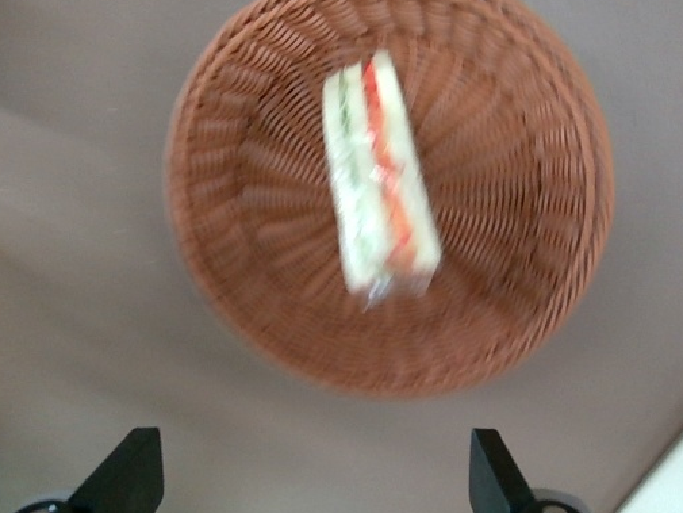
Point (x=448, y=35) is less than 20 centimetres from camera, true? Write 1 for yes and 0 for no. 0
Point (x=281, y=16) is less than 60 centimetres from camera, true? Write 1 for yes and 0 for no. 1
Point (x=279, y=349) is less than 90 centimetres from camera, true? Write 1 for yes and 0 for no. 1
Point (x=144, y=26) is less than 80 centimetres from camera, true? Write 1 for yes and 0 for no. 1
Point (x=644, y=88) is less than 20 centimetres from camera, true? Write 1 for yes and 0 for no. 0
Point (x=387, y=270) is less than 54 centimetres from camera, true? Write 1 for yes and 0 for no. 1
